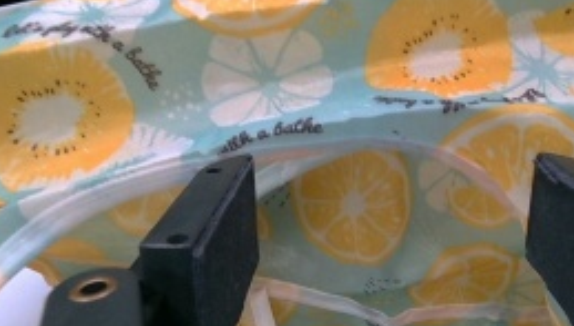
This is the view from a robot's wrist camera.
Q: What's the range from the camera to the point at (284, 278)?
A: 19.5 centimetres
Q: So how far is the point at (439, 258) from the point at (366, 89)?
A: 8.4 centimetres
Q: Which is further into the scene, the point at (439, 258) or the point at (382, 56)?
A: The point at (439, 258)
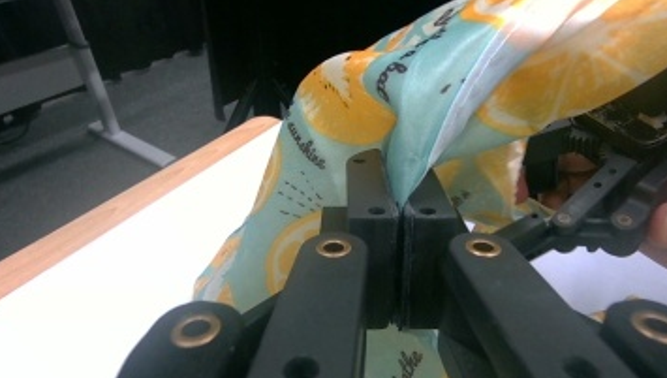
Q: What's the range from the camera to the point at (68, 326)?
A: 31.9 centimetres
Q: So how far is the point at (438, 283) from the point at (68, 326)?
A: 33.5 centimetres
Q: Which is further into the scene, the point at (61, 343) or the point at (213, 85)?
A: The point at (213, 85)
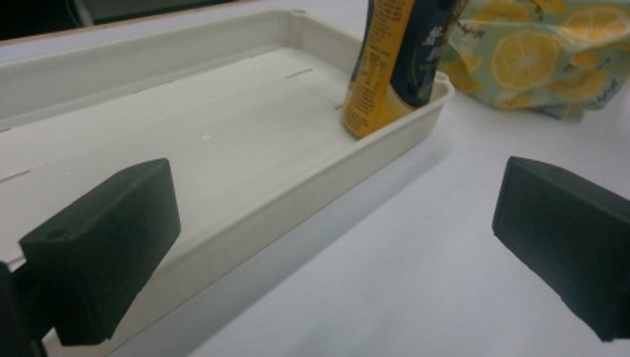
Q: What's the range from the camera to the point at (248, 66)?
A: 30.9 centimetres
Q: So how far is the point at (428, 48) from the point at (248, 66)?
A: 18.1 centimetres
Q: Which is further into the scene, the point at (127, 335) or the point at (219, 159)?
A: The point at (219, 159)
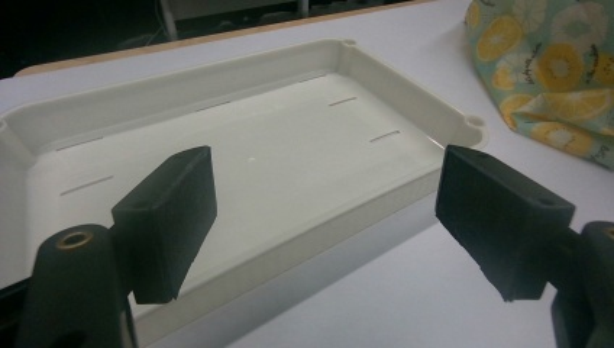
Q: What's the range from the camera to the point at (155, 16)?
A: 171.9 centimetres
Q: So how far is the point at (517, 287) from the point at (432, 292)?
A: 11.9 centimetres
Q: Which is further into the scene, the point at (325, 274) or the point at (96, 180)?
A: The point at (96, 180)
